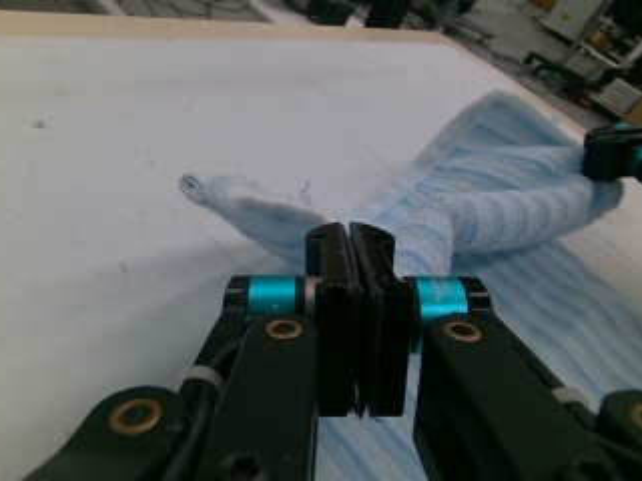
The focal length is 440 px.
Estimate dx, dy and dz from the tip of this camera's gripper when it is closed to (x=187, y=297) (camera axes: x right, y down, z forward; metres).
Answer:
(-0.060, 0.016, 0.063)

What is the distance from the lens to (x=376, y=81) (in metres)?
0.403

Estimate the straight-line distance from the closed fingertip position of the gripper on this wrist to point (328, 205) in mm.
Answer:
140

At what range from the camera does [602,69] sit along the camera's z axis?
3.087 m

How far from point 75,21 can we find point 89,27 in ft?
0.052

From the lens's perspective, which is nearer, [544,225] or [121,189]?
[121,189]

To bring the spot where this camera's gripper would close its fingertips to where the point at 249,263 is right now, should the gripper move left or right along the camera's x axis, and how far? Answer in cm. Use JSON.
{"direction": "left", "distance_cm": 3.8}

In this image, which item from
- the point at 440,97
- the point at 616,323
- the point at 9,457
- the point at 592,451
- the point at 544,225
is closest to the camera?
the point at 592,451

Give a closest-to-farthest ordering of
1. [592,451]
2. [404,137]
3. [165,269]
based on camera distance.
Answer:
[592,451] → [165,269] → [404,137]

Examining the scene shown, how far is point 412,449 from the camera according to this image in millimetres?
165

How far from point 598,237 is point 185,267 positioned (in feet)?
1.025

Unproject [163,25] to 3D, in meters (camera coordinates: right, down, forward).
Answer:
(-0.132, -0.181, 0.358)

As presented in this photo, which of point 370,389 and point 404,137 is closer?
point 370,389

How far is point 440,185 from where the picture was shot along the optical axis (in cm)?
25.8

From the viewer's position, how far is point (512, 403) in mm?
56

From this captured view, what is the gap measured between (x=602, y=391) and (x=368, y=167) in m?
0.181

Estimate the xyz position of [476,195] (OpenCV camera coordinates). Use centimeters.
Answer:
(7.9, -2.3, 22.6)

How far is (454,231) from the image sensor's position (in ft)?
0.709

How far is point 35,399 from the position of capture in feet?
0.432

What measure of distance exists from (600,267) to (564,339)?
103 millimetres

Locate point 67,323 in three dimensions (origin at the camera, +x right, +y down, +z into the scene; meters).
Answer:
(-0.091, 0.030, 0.152)

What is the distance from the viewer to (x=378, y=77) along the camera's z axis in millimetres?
414

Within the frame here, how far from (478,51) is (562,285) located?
3.159m

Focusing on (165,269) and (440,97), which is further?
(440,97)

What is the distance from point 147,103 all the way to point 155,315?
152 mm

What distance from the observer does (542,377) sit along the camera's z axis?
66 millimetres

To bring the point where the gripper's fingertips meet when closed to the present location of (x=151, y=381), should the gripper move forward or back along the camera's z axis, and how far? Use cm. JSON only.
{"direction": "forward", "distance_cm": 3.5}
